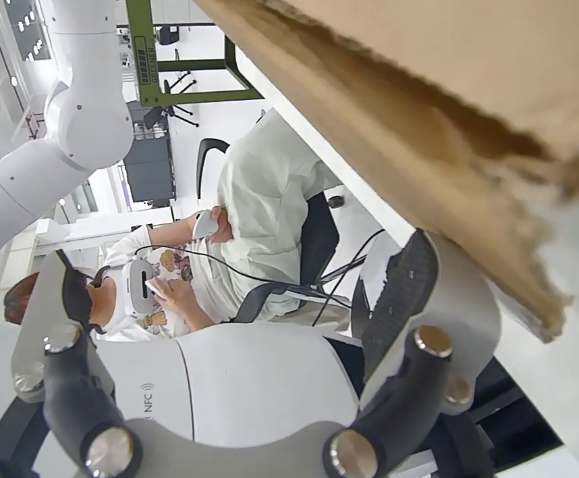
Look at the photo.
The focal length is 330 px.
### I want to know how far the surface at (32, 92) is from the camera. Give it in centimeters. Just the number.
527.1

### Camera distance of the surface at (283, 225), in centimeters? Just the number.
67.0

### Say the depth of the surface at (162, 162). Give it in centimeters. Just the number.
471.1

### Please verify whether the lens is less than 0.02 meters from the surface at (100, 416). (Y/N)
N

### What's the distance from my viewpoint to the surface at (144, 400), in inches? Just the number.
11.2

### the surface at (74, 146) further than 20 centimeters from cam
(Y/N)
Y

